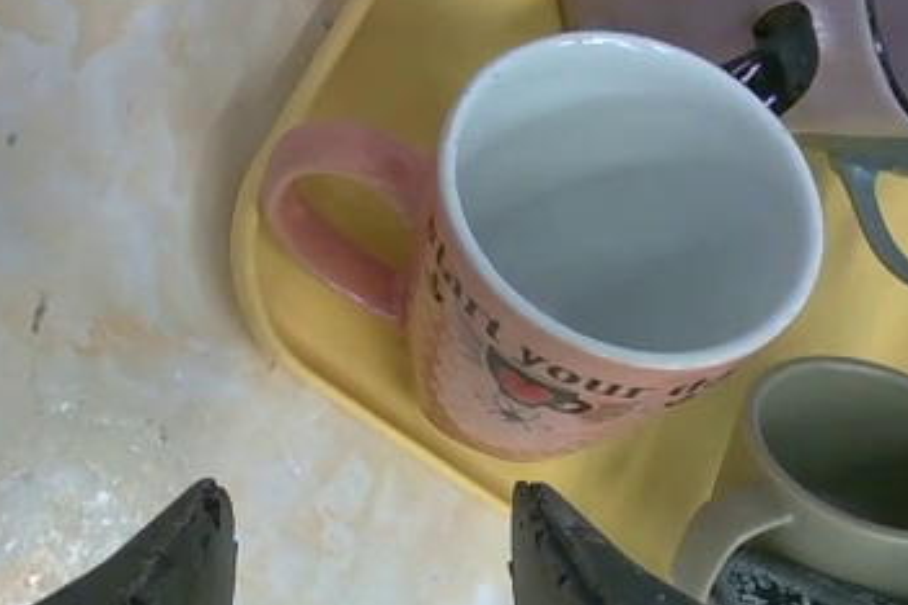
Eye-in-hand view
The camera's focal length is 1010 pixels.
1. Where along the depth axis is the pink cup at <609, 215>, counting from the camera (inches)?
8.8 in
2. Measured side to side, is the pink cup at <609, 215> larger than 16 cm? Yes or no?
no
